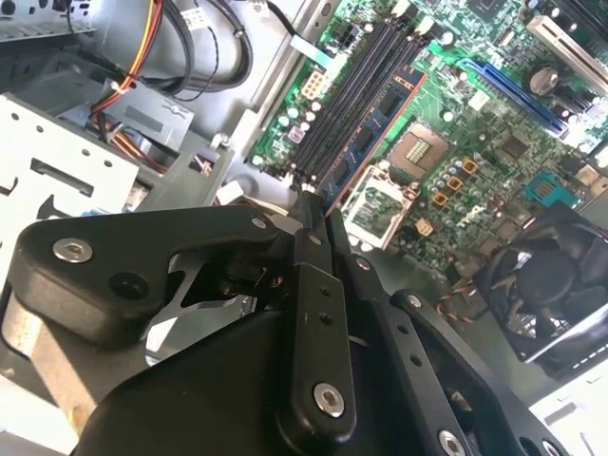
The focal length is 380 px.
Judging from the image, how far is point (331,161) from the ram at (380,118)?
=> Approximately 172 millimetres.
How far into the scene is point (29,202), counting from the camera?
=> Approximately 181 millimetres.
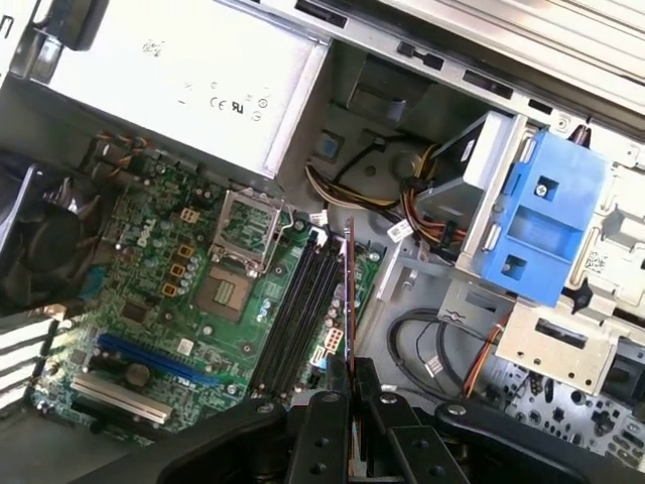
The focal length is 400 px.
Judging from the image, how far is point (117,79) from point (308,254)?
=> Approximately 193 millimetres.
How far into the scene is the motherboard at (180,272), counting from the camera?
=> Approximately 345 millimetres.
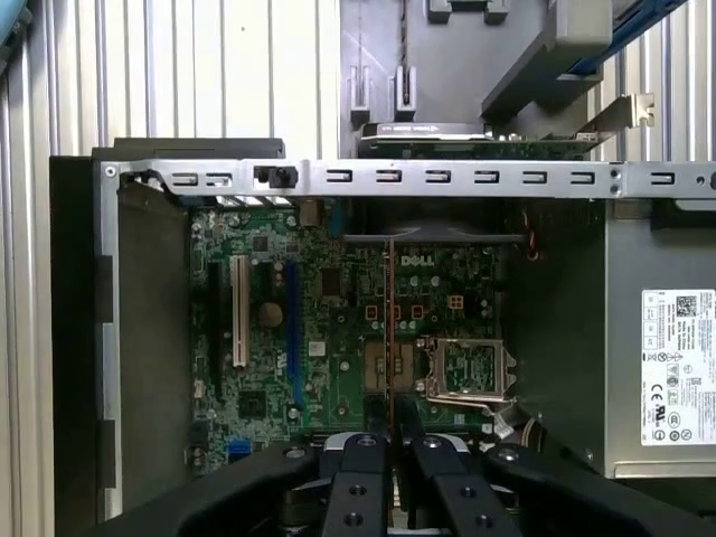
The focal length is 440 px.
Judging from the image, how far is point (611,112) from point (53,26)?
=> Approximately 430 millimetres.
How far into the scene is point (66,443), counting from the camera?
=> Approximately 199 millimetres.
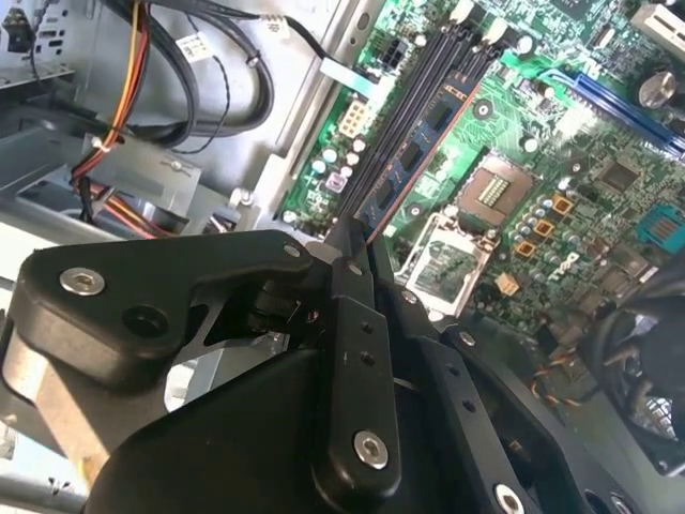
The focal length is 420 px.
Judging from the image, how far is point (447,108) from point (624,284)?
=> Approximately 246 millimetres.
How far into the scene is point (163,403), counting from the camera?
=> Approximately 69 millimetres.
